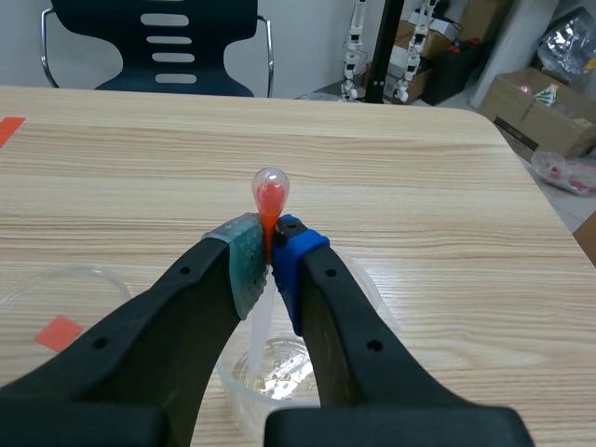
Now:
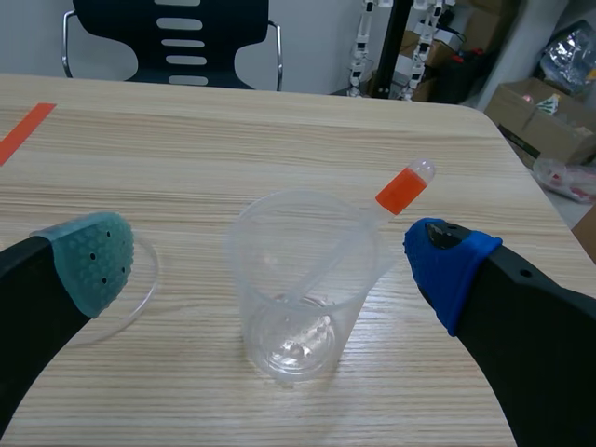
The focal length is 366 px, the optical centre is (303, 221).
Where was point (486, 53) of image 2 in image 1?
[482, 43]
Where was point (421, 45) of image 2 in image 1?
[416, 35]
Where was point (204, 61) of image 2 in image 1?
[192, 59]
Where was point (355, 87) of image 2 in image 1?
[349, 80]
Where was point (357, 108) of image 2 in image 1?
[351, 115]
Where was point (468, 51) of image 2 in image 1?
[465, 41]
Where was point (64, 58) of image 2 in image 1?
[43, 58]
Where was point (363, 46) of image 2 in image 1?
[357, 37]
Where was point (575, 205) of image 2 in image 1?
[574, 198]
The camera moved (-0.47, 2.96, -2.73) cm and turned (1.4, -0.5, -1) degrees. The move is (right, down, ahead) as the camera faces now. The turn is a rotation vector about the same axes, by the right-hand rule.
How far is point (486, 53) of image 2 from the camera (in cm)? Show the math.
In image 1: (482, 43)
Lens distortion: small
Corrected for the turn = (482, 43) rotated by (-1.4, 0.5, 1) degrees = (487, 56)
Parallax in y = 56 - 53 = 3 px, too small to triangulate
Estimated depth ≈ 195.8 cm
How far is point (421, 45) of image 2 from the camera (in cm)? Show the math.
In image 1: (416, 35)
Lens distortion: small
Corrected for the turn = (416, 35) rotated by (-1.4, 0.5, 1) degrees = (421, 48)
Parallax in y = 48 - 45 = 3 px, too small to triangulate
Estimated depth ≈ 164.5 cm
